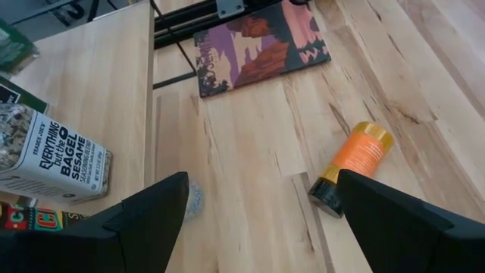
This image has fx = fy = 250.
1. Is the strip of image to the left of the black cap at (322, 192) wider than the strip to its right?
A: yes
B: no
A
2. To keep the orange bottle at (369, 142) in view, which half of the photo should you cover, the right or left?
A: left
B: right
A
